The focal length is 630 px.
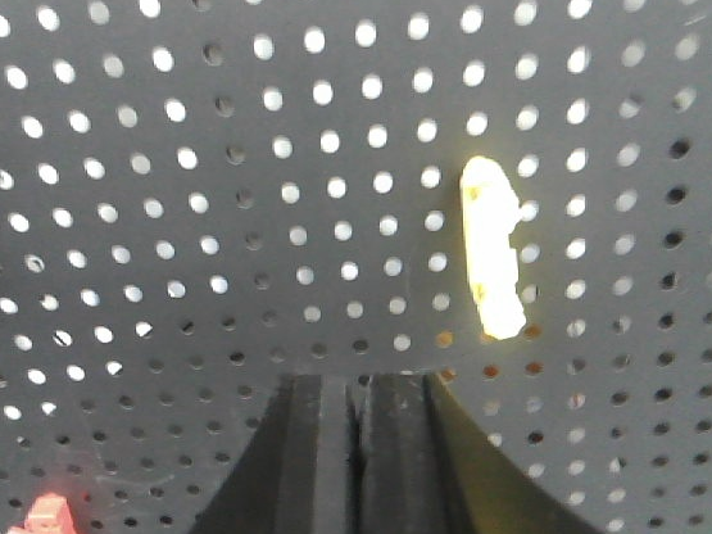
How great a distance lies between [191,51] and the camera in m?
0.201

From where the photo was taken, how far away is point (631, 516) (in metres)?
0.272

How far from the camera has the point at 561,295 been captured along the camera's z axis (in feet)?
0.758

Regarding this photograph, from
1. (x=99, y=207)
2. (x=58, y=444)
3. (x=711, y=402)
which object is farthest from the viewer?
(x=58, y=444)

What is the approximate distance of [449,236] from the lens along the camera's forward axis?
0.224m

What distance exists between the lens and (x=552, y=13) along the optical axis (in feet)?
0.631

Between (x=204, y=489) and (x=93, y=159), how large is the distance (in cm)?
14.8

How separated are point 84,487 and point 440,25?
237mm

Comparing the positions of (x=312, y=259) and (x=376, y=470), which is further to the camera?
(x=312, y=259)

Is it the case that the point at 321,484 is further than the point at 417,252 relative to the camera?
No

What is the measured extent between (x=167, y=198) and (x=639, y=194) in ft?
0.529

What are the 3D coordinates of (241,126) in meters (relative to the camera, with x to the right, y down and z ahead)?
(-0.038, -0.047, 0.210)

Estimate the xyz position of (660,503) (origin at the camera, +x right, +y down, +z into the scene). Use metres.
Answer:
(0.126, 0.098, 0.268)

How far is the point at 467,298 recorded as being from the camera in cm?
23.3

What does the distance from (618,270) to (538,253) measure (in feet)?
0.096

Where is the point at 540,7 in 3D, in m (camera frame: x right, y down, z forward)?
(0.056, -0.079, 0.192)

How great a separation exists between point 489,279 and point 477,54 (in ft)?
0.232

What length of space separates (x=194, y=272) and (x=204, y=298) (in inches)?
0.43

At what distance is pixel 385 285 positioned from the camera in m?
0.232

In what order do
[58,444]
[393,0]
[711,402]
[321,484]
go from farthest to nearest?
[58,444] → [711,402] → [393,0] → [321,484]

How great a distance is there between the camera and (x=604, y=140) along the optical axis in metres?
0.208

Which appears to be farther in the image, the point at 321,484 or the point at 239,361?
the point at 239,361

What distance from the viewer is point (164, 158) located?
0.215 metres
